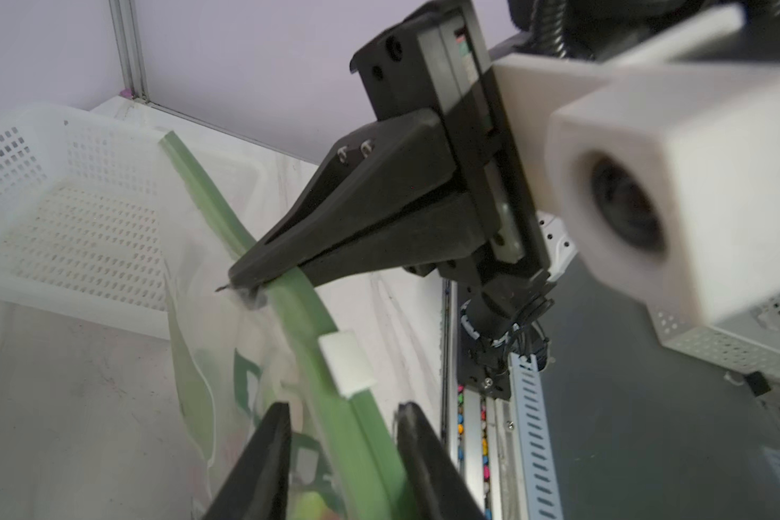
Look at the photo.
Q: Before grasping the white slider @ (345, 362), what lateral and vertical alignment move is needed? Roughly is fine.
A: Left by 0 cm, up by 2 cm.
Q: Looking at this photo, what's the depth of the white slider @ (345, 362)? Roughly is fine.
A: 8 cm.
